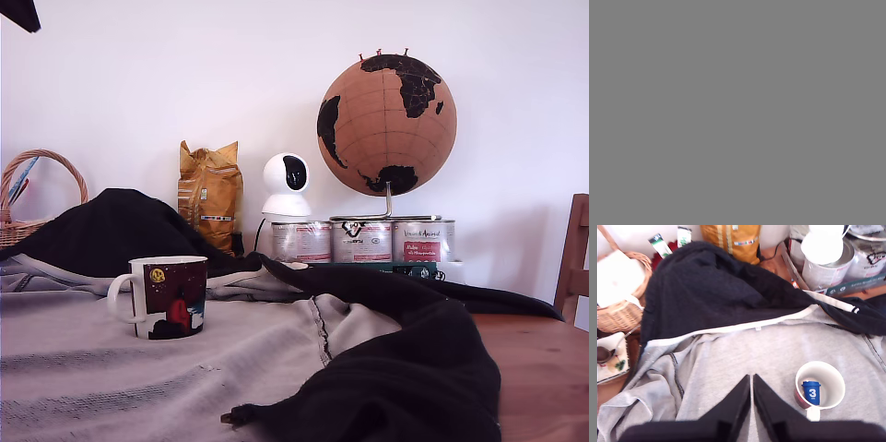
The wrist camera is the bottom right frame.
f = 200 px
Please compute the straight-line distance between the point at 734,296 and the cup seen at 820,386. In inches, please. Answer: 10.2
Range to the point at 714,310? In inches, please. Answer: 17.9
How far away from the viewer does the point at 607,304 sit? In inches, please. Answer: 18.1
